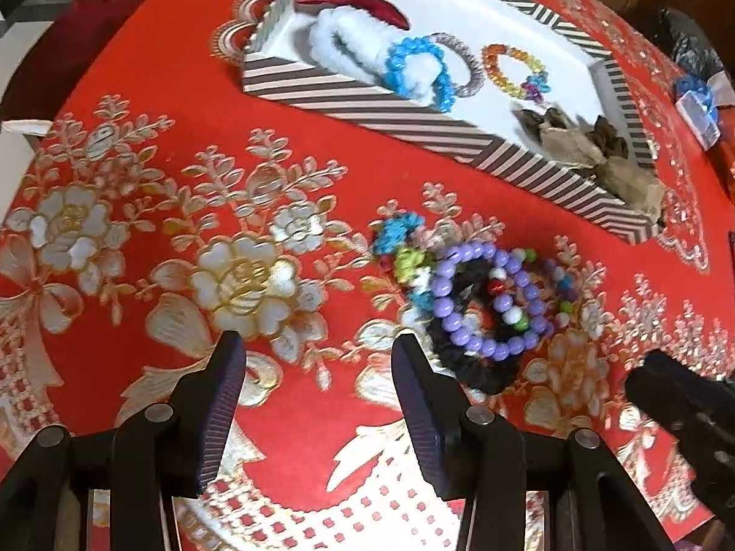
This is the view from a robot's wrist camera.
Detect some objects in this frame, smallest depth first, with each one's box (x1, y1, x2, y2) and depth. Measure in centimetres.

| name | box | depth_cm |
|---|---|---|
| black scrunchie | [428, 259, 520, 395] | 17.0 |
| purple beaded bracelet | [430, 241, 554, 362] | 17.2 |
| white fluffy scrunchie | [309, 6, 442, 106] | 19.4 |
| blue beaded bracelet | [384, 36, 456, 113] | 22.4 |
| multicolored beaded bracelet | [482, 44, 550, 104] | 26.1 |

